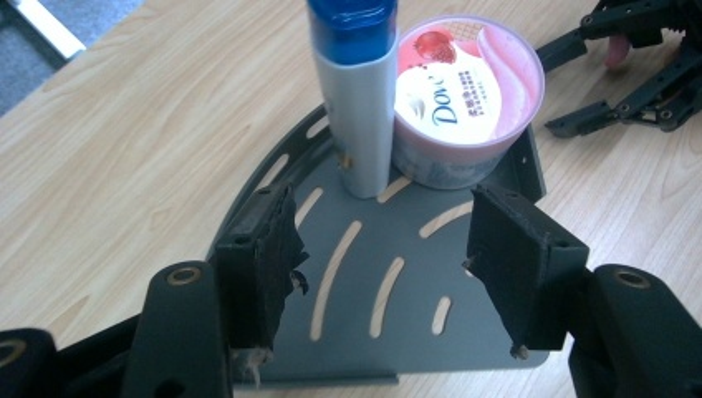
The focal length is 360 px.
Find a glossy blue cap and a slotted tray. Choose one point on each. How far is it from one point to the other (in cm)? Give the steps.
Glossy blue cap: pixel (355, 29), depth: about 12.0 cm
Slotted tray: pixel (386, 244), depth: about 25.9 cm
Offset in the image plane: about 9.2 cm
Depth offset = 25.9 - 12.0 = 13.9 cm
Total distance = sqrt(offset in the image plane^2 + depth offset^2) = sqrt(9.2^2 + 13.9^2) = 16.7 cm
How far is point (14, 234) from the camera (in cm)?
28.6
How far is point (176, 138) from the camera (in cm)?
30.3
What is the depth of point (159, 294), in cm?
6.4
